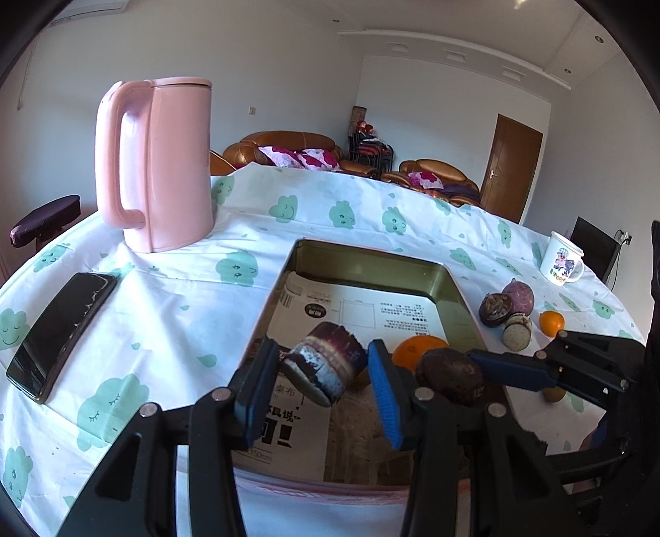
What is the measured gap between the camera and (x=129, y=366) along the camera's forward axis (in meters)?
0.132

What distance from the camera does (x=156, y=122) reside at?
0.619ft

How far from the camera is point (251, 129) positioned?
8.049 feet

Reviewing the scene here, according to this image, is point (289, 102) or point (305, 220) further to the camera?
point (289, 102)

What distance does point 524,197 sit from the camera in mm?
3103

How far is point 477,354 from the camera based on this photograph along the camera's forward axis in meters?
0.116

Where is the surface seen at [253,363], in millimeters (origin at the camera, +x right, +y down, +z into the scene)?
(-28, 33, 97)

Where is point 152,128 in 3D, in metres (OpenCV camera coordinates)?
(-0.186, -0.168, 0.189)

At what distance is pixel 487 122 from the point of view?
2920mm

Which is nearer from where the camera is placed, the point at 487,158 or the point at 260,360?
the point at 260,360

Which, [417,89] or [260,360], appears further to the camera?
[417,89]

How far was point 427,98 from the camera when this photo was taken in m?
3.255

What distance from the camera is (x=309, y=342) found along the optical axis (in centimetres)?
11.4

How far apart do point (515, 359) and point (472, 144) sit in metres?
4.625

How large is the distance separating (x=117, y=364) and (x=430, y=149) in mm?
4710

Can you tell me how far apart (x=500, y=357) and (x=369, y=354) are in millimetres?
75

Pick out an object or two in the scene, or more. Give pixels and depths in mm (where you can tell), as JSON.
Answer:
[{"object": "tall pink plastic kettle", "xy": [159, 165], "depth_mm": 219}, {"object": "white printed mug", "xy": [560, 264]}, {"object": "black smartphone", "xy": [61, 330]}, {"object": "cloud-patterned white tablecloth", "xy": [164, 309], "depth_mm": 183}]

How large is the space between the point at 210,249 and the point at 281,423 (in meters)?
0.219
